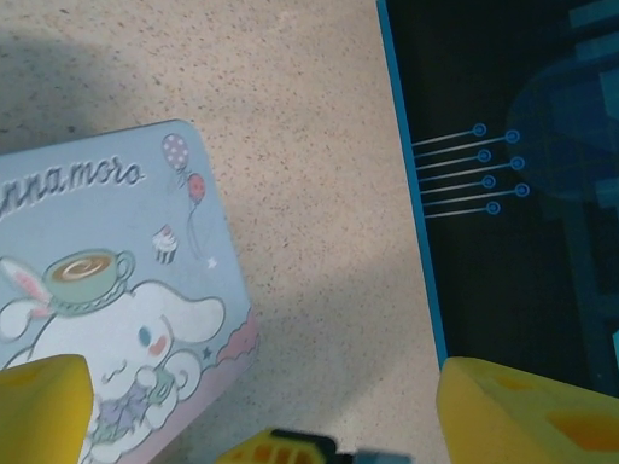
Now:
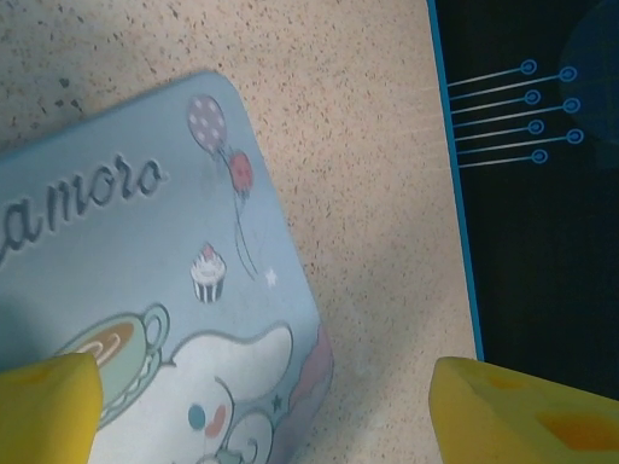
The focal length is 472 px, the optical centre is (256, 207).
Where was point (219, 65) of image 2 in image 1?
[191, 121]
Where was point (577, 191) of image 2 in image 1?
[527, 239]
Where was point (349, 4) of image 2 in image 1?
[310, 75]
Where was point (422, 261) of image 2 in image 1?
[382, 296]
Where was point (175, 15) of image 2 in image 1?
[157, 83]
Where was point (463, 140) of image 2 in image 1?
[428, 193]
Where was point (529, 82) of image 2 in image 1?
[480, 143]
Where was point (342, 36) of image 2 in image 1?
[302, 101]
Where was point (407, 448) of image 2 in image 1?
out of view
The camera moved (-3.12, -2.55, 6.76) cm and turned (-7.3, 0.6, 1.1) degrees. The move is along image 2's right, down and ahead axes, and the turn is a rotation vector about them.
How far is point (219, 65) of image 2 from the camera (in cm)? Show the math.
Same point in image 1: (191, 121)
Lens distortion: small
Corrected for the turn = (191, 121) rotated by (7.3, -0.6, -1.1) degrees = (181, 58)
Parallax in x = 181 - 219 = -38 px
Pixels from centre = 181 - 256 = -75 px
Depth = (focal length × move right - pixels from centre × move ahead) / parallax = (472 × (-3.12) - (-75) × 6.76) / (-38) = (-1472.64 - (-507)) / (-38) = -965.64 / (-38) = 25.4 cm
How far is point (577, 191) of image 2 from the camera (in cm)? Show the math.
Same point in image 1: (527, 239)
Lens distortion: small
Corrected for the turn = (527, 239) rotated by (7.3, -0.6, -1.1) degrees = (520, 174)
Parallax in x = 520 - 577 = -57 px
Pixels from centre = 520 - 256 = 264 px
Depth = (focal length × move right - pixels from centre × move ahead) / parallax = (472 × (-3.12) - 264 × 6.76) / (-57) = (-1472.64 - 1784.64) / (-57) = -3257.28 / (-57) = 57.1 cm
